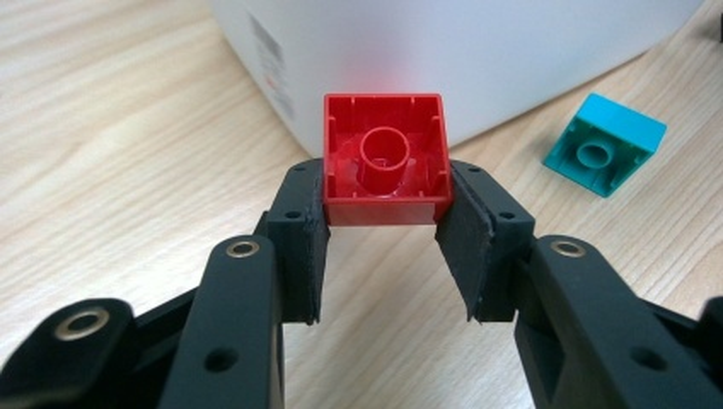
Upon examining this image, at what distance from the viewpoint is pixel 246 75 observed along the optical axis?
0.676ft

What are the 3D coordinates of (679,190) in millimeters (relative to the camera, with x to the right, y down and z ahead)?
(146, -7, 169)

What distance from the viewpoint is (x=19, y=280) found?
13.9 centimetres

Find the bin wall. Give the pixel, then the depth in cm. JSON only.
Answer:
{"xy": [476, 58], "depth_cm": 12.3}

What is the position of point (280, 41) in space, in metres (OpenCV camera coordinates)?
(-0.025, -0.051, 0.115)

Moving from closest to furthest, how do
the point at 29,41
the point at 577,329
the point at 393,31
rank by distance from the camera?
the point at 577,329
the point at 393,31
the point at 29,41

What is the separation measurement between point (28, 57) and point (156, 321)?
0.236 m

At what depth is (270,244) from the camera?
0.076m

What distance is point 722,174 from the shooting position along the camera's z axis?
0.571ft

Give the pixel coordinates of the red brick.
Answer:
(386, 161)

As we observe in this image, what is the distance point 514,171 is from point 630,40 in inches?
3.72

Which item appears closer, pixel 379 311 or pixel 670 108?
pixel 379 311

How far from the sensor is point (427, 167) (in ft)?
0.379

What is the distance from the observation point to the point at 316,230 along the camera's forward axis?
8.7 cm

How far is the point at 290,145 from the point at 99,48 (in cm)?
14.2

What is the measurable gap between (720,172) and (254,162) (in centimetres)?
22.0

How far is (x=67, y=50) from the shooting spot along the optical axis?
21.6 cm

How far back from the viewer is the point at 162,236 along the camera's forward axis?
15.1cm

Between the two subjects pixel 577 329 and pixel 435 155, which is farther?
pixel 435 155
